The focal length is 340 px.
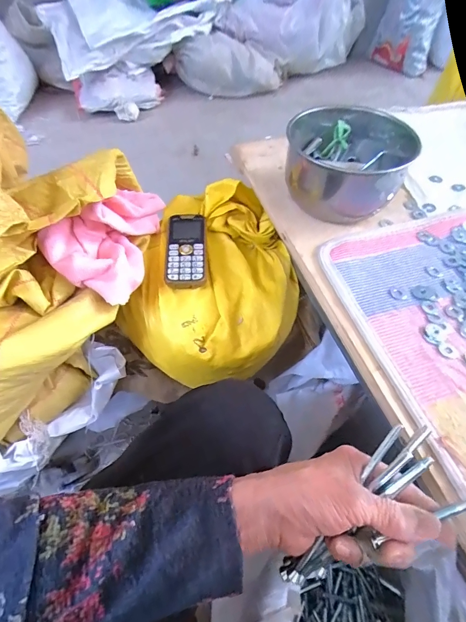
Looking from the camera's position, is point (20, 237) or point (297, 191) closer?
point (20, 237)

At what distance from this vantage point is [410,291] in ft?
1.323

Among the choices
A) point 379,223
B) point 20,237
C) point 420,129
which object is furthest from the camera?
point 420,129

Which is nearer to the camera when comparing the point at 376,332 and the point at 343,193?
the point at 376,332

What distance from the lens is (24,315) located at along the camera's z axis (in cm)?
42.5

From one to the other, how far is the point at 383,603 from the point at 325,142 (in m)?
0.702

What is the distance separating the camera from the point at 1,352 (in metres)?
0.376

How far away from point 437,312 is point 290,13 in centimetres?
258.4

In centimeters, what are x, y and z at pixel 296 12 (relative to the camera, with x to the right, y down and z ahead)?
(39.4, -185.2, 212.6)

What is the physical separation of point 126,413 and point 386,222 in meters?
0.631

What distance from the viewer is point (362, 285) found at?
1.334 feet

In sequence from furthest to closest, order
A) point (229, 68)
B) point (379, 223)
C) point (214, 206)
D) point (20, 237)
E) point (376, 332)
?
point (229, 68) → point (214, 206) → point (379, 223) → point (20, 237) → point (376, 332)

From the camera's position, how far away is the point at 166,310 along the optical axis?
0.473 metres

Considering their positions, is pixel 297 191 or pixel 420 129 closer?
pixel 297 191

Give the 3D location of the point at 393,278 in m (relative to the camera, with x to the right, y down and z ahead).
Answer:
(0.194, -0.039, 0.413)

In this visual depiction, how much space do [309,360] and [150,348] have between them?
9.77 inches

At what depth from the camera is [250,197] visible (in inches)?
23.45

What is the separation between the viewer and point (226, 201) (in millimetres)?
548

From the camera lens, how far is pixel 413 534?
0.765 feet

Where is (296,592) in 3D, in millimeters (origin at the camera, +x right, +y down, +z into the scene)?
(67, 293, 357)

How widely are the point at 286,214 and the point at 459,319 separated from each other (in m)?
0.260

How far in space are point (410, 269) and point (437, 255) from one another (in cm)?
5.3

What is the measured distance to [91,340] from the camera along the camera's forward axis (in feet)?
1.697
